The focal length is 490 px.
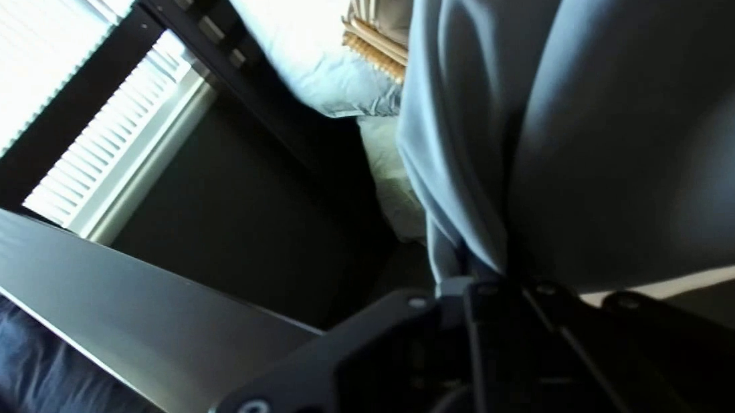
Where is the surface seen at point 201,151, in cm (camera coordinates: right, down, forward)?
(-38.8, -12.9, 118.0)

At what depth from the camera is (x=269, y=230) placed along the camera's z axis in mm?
1292

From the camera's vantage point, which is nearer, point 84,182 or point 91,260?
point 91,260

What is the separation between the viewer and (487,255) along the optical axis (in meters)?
0.143

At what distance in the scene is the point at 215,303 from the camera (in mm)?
394

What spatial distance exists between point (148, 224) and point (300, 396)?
111.4 centimetres

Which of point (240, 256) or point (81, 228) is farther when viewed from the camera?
point (240, 256)

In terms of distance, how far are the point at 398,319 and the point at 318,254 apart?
129.5 cm

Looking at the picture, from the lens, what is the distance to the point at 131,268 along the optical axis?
48.1 cm

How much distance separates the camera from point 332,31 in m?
1.053

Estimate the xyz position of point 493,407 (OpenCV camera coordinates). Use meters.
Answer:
(0.020, 0.032, 0.076)

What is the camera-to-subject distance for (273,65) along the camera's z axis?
1207 mm

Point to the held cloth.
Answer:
[606, 122]

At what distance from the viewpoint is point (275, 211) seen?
130.3 cm

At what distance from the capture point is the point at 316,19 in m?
1.052

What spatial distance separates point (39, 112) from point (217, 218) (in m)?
0.410

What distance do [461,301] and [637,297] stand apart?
4.3cm

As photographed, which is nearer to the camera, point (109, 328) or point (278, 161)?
point (109, 328)
